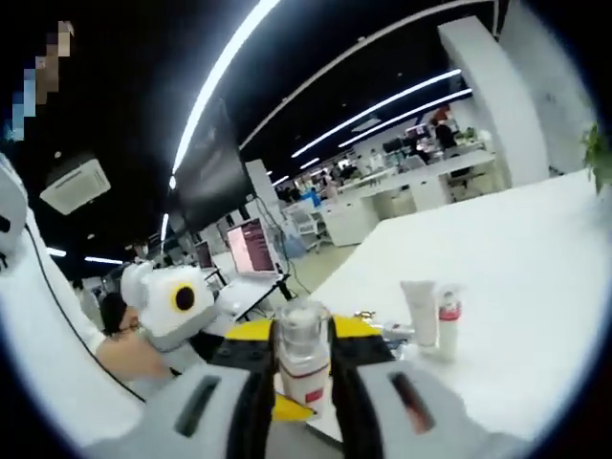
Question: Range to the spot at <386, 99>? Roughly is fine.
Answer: Estimated at 367 centimetres.

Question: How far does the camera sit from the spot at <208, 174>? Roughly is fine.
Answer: Its depth is about 65 centimetres.

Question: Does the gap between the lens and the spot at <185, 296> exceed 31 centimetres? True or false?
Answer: False

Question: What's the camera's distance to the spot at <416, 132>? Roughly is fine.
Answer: Maybe 389 centimetres.

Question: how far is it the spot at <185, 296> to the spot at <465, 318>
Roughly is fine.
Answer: approx 50 centimetres

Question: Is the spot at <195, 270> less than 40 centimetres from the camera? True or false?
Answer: True

